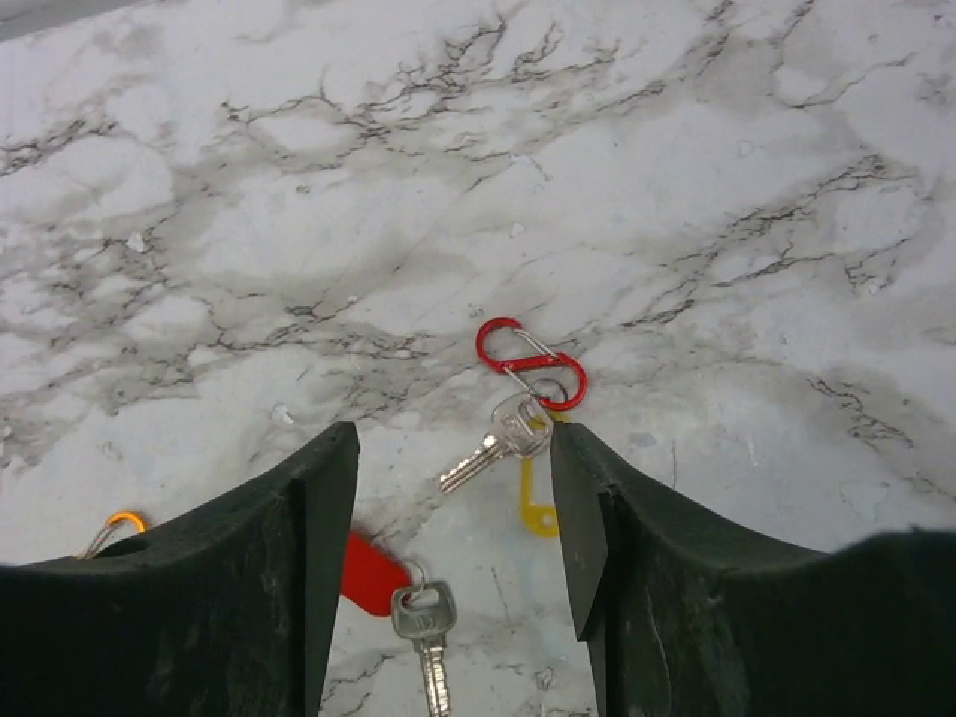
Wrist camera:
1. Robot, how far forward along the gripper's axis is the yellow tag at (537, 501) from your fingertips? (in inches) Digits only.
1.0
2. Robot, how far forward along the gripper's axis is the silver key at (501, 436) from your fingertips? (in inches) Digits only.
1.9
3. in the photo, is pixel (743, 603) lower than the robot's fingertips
yes
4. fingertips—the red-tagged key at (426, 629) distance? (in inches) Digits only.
4.8
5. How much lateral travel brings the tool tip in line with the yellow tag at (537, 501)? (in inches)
right: 1.2
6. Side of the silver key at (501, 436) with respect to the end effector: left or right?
right
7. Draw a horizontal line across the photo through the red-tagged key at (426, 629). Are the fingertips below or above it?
above
